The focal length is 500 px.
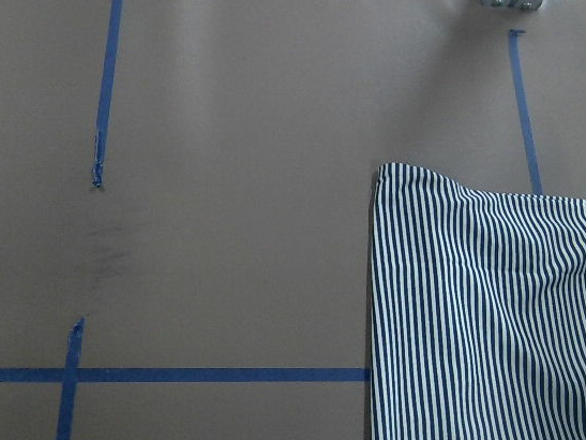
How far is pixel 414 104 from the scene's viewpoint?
1.582 feet

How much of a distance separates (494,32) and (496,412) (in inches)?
14.74

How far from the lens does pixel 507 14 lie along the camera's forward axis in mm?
535

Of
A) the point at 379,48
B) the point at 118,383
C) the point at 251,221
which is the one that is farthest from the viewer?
the point at 379,48

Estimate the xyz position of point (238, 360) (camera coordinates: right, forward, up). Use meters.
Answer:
(-0.042, 0.382, -0.108)

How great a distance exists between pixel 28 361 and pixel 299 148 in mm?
275

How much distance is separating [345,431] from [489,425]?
0.379 ft

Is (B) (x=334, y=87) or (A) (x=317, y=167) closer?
(A) (x=317, y=167)

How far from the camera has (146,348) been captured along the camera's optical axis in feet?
1.233

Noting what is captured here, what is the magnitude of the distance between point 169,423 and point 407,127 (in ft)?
1.076

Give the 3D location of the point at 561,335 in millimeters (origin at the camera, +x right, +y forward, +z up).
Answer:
(228, 424, -98)

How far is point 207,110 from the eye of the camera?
1.475 feet

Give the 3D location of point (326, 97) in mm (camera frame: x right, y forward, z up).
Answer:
(31, 471, 115)

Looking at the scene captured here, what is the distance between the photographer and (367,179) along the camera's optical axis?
450mm

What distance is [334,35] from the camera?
495mm

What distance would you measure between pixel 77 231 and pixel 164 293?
8.7cm

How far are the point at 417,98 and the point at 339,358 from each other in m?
0.259

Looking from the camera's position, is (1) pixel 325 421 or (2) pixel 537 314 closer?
(1) pixel 325 421

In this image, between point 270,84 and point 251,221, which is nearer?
point 251,221

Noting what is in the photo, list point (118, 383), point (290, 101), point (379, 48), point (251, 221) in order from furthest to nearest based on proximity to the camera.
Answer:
1. point (379, 48)
2. point (290, 101)
3. point (251, 221)
4. point (118, 383)

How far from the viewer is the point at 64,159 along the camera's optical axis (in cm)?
41.6

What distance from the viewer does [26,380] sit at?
357 mm

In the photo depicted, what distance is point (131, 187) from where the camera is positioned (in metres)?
0.416
